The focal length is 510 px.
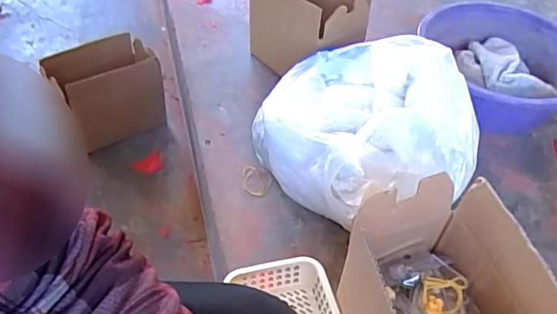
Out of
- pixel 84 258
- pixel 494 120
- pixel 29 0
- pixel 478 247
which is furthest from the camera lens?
pixel 29 0

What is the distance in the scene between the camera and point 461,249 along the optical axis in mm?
583

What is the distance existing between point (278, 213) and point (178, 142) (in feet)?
1.387

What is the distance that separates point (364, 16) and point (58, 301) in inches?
26.99

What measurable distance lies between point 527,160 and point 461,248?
0.339 m

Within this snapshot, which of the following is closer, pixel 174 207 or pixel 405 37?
pixel 405 37

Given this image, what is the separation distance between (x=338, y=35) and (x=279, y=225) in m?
0.338

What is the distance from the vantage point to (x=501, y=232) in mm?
514

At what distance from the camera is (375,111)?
71.5 centimetres

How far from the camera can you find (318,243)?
2.375 ft

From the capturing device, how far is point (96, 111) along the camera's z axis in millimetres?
1100

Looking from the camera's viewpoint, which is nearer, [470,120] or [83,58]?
[470,120]

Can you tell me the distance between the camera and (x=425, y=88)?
719mm

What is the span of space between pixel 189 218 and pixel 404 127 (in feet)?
1.504

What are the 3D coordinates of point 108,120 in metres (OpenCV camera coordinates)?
(-0.375, -0.079, 1.111)

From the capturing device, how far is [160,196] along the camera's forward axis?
101.9 cm

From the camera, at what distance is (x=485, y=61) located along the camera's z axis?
0.908 m

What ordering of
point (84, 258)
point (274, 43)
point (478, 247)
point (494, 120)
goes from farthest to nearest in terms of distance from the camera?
1. point (274, 43)
2. point (494, 120)
3. point (478, 247)
4. point (84, 258)

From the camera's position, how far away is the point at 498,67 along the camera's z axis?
88.5cm

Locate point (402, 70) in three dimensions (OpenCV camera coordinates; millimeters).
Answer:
(178, -125, 731)

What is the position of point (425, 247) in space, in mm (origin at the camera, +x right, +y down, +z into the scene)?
(173, 106, 604)

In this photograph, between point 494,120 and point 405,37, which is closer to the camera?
point 405,37

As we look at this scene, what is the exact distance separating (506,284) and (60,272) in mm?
427
